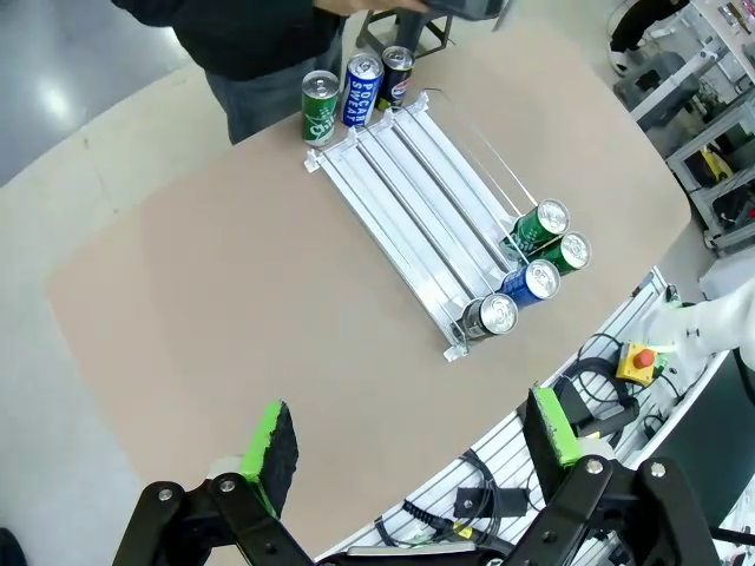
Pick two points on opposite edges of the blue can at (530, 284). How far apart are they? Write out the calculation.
Actual size ~ 4.5 cm
Opposite edges: (522, 269), (539, 300)
Size in the image = sqrt((539 - 522)**2 + (300 - 269)**2) = 35 px
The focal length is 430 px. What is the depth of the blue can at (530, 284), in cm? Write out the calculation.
Distance from the camera = focal length * actual size / size in the image = 430 * 4.5 / 35 = 55.3 cm
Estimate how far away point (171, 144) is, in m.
1.538
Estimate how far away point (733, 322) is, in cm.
61.2
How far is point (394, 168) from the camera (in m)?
0.671
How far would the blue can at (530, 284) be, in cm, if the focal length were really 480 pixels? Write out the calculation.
Distance from the camera = focal length * actual size / size in the image = 480 * 4.5 / 35 = 61.7 cm
